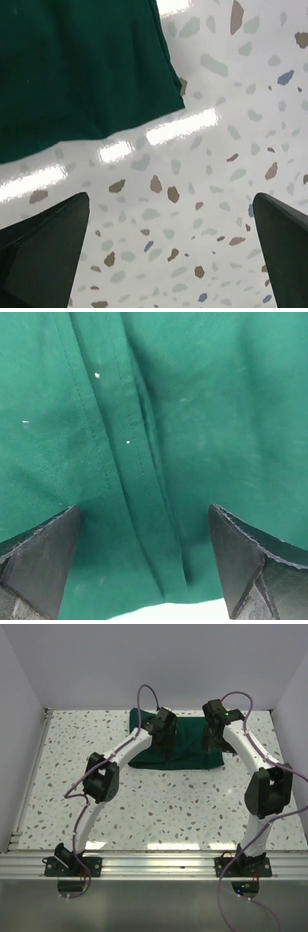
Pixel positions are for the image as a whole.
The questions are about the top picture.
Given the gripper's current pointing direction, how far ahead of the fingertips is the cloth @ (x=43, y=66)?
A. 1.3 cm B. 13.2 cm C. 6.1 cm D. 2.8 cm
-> B
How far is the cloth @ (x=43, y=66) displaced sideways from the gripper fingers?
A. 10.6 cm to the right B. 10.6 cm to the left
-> B
